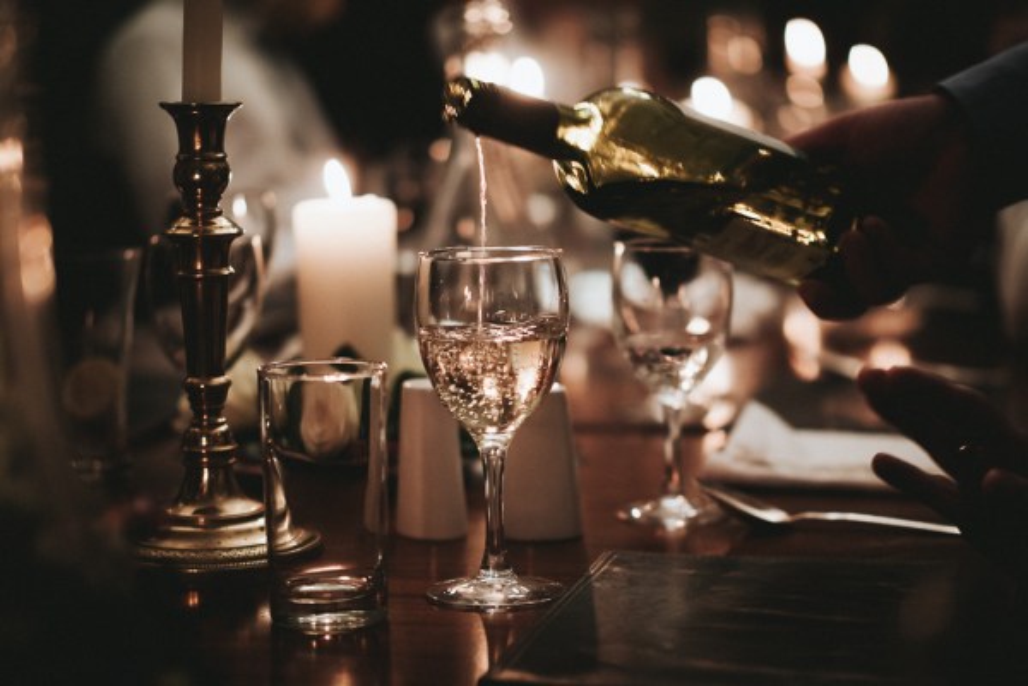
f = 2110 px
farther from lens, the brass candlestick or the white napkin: white napkin
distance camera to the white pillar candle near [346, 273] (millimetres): 1267
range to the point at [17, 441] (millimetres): 766
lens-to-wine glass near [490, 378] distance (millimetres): 989
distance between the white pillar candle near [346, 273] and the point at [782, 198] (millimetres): 265
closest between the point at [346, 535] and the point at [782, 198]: point at [346, 535]
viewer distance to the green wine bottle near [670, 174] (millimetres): 1187
